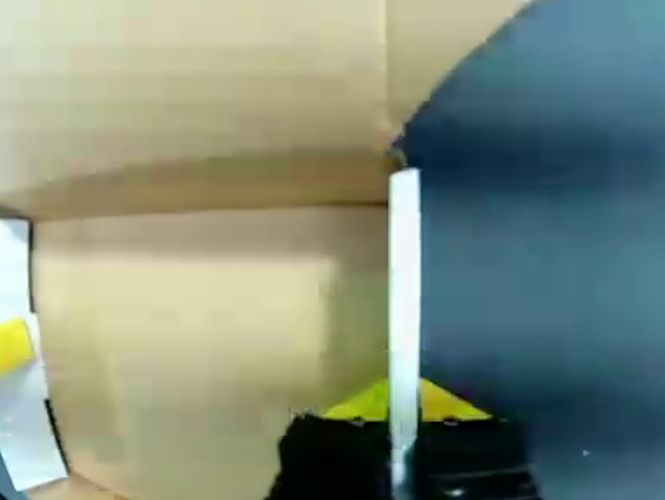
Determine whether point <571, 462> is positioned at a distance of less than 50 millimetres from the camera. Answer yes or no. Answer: No
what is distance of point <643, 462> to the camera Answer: Around 89 millimetres
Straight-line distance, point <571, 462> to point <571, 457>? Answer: Around 3 millimetres
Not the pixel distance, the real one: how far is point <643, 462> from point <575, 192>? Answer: Around 119 millimetres
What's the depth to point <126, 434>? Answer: Around 129 millimetres
